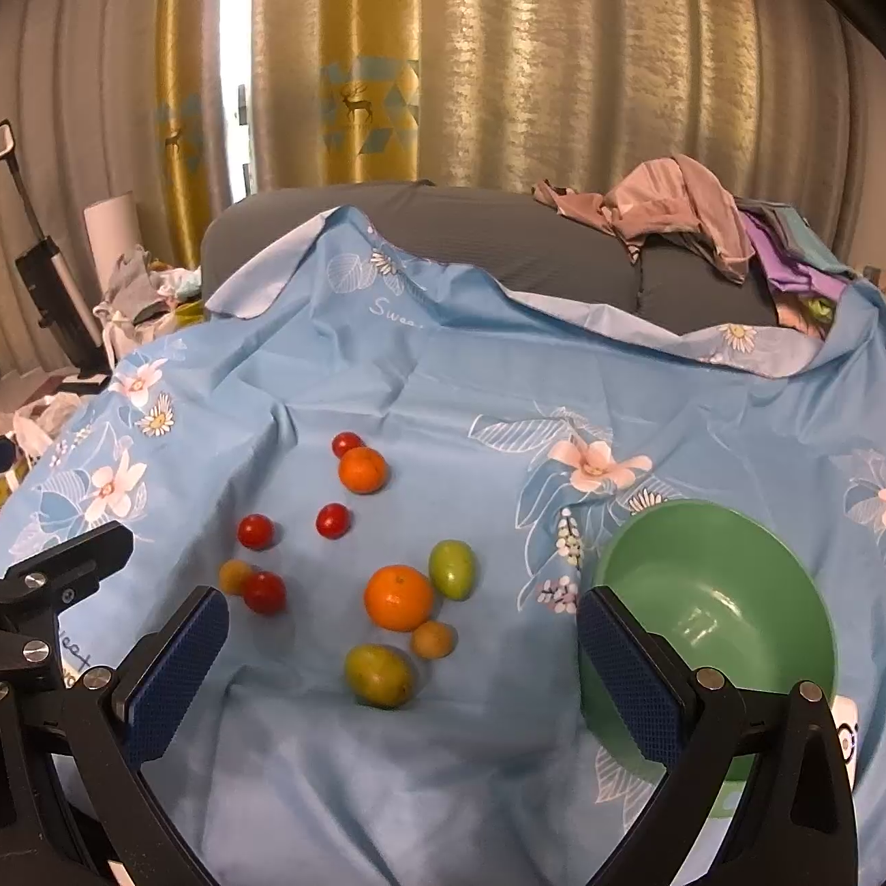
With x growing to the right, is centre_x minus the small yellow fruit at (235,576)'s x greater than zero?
yes
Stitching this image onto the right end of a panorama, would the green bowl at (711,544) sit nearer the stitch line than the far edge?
no
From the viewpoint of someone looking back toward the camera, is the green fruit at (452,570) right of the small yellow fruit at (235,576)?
no
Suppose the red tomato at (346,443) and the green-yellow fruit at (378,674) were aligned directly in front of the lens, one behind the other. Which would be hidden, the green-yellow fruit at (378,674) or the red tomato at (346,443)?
the red tomato
